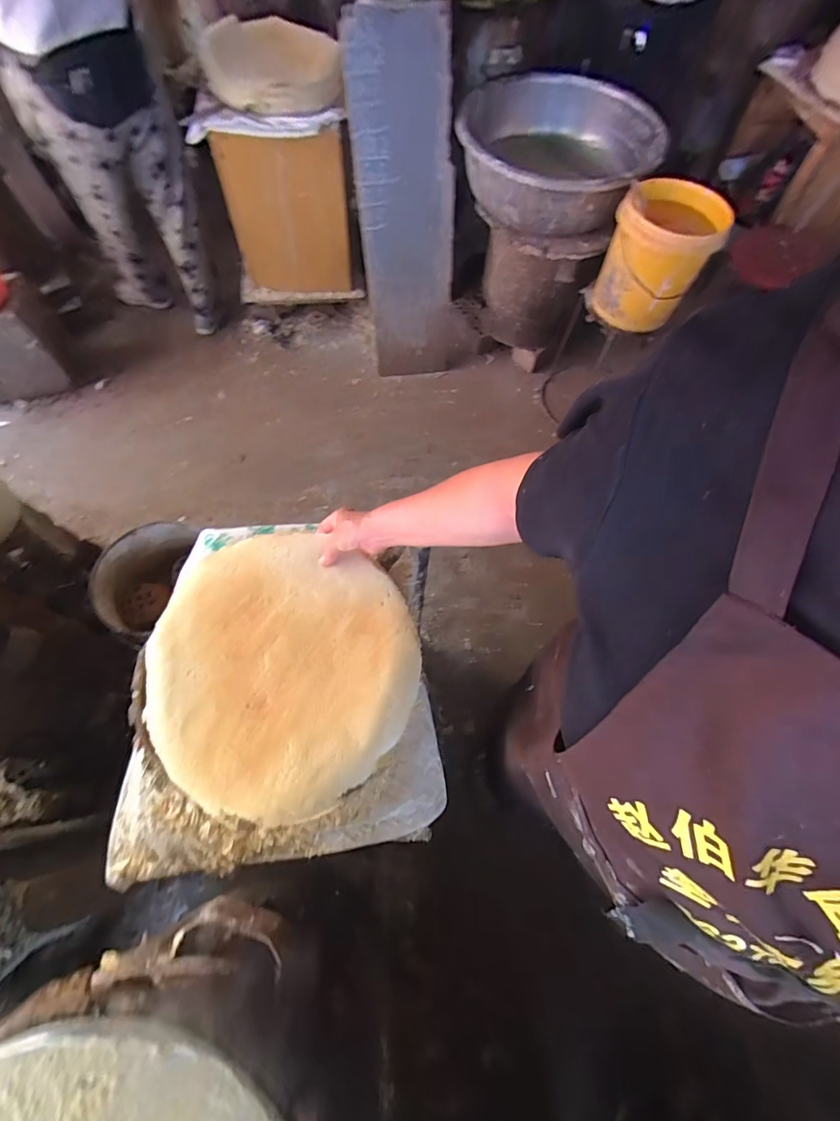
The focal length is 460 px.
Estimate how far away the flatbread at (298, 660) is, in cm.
60.8
